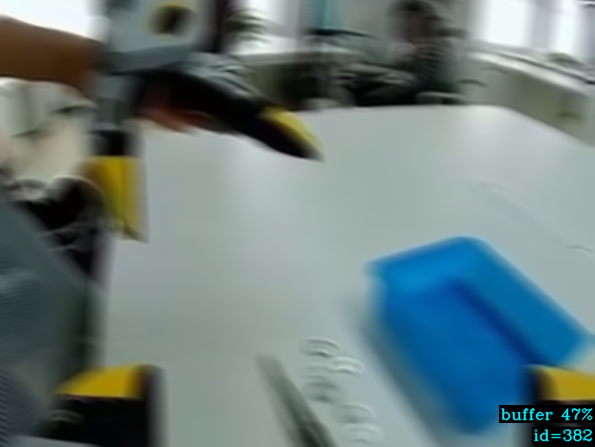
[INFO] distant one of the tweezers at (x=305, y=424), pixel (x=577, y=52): pixel (x=577, y=52)
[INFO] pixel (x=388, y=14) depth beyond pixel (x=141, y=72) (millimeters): 3880
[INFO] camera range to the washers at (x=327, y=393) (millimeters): 255
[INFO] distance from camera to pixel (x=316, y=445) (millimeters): 217
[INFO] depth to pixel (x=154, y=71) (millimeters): 237
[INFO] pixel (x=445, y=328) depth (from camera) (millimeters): 300
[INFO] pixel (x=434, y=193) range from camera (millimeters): 521
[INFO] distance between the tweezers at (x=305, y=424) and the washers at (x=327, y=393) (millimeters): 32
